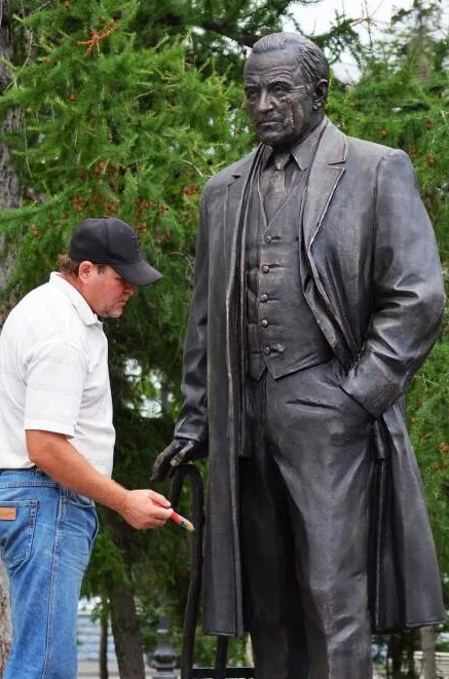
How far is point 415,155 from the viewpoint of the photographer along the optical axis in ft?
35.6

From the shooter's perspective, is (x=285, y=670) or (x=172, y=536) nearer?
(x=285, y=670)

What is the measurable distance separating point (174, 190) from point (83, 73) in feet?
2.58

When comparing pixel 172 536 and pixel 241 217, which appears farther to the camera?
pixel 172 536

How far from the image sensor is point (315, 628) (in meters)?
4.74

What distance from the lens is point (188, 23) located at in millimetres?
12047

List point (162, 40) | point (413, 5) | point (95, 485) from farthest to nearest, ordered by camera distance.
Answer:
1. point (413, 5)
2. point (162, 40)
3. point (95, 485)

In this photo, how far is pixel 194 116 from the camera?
957 centimetres

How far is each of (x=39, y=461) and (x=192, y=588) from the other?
0.63 metres

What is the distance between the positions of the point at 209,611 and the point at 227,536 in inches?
8.8

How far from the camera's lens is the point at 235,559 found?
4.90 m

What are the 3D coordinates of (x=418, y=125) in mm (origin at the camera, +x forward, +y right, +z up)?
(10853, 1216, 1338)

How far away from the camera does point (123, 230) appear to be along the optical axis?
198 inches

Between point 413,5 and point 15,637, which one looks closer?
point 15,637

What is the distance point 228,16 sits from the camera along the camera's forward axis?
12.5 meters

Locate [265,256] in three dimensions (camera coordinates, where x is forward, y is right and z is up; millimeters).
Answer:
(4954, 118, 239)

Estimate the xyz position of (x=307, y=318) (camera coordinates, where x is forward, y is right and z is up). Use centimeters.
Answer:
(486, 23, 6)

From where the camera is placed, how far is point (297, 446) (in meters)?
4.80

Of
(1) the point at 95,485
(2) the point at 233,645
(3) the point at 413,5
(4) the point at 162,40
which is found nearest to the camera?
(1) the point at 95,485

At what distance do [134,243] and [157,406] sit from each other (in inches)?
381

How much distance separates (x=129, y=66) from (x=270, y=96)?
4.08 metres

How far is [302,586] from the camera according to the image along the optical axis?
478cm

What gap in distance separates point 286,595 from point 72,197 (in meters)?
4.64
